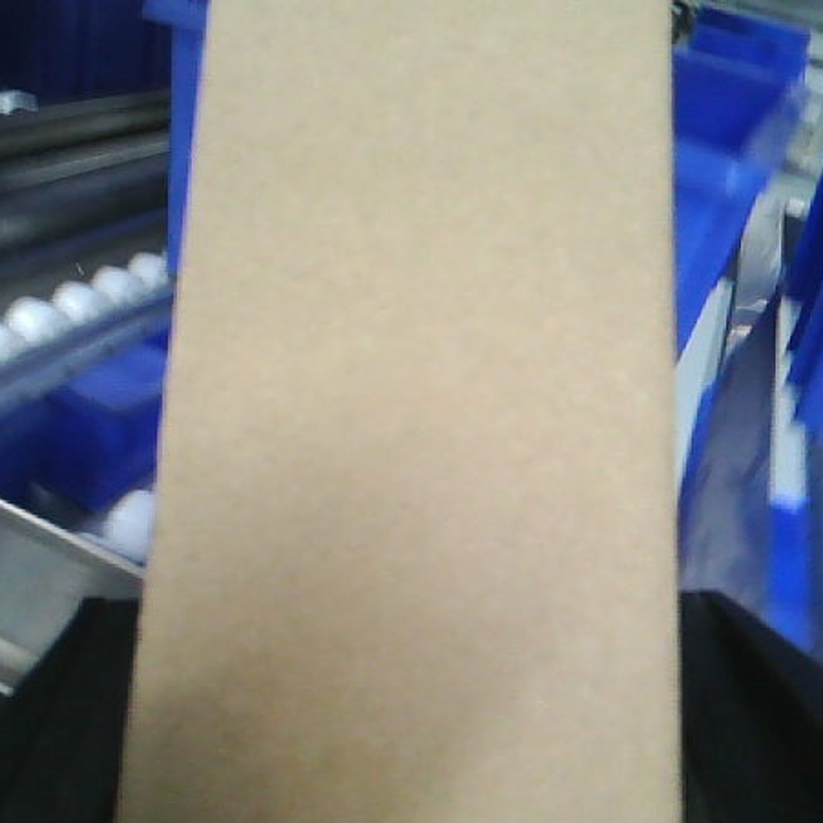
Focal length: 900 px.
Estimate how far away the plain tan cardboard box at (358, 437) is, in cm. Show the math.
Physical size ≈ 5.1 cm
Endpoints: (161, 437), (672, 437)
Apparent size = 672 - 161 = 511 px
Distance from the camera = focal length · physical size / apparent size = 900 · 5.1 / 511 = 9.0 cm
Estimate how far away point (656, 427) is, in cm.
9.0
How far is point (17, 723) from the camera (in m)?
0.08
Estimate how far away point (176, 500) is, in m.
0.09
